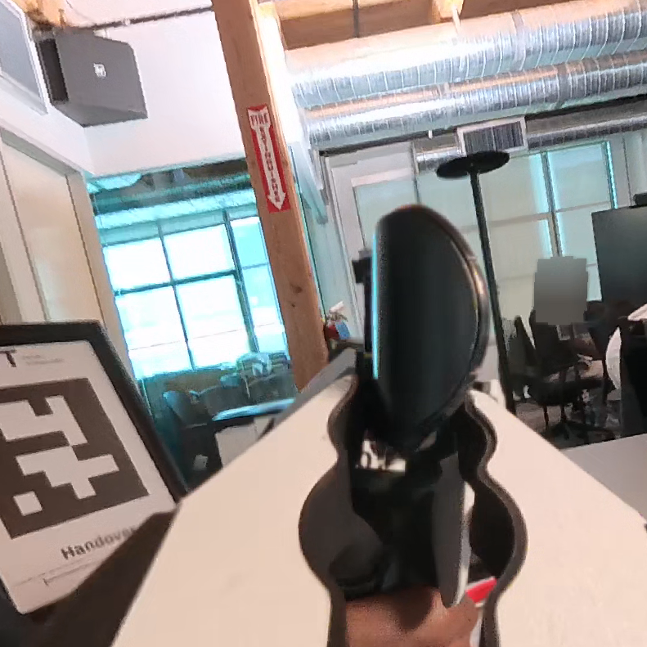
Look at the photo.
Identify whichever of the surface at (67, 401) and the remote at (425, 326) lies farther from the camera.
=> Farther: the surface at (67, 401)
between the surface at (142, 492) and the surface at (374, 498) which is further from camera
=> The surface at (142, 492) is further.
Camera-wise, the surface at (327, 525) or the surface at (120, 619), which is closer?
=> The closer one is the surface at (120, 619).
